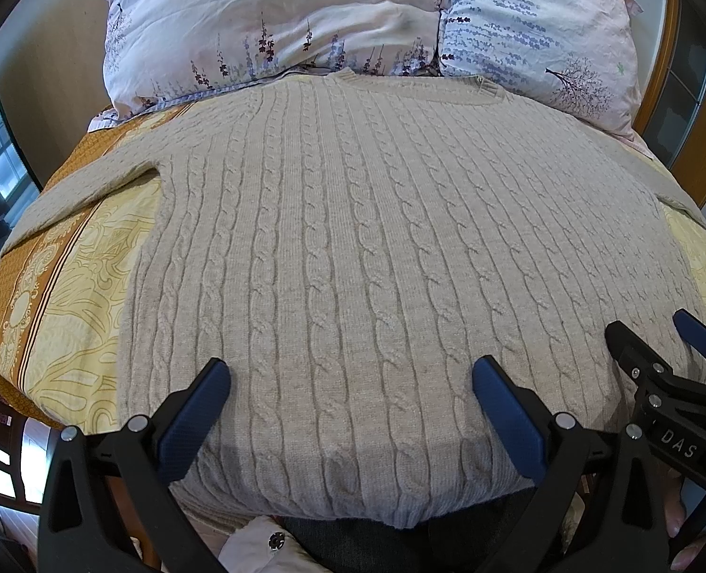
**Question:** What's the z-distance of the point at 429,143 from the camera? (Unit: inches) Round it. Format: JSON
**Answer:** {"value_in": 8}

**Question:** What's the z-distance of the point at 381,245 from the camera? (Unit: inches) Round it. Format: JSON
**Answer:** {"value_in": 6}

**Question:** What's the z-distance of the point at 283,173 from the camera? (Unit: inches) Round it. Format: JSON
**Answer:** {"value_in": 7}

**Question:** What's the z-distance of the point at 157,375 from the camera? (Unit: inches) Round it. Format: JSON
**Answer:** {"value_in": 4}

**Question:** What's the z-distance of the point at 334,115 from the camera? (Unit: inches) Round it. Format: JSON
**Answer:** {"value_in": 9}

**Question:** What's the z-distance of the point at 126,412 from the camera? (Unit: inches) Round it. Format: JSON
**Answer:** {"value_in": 4}

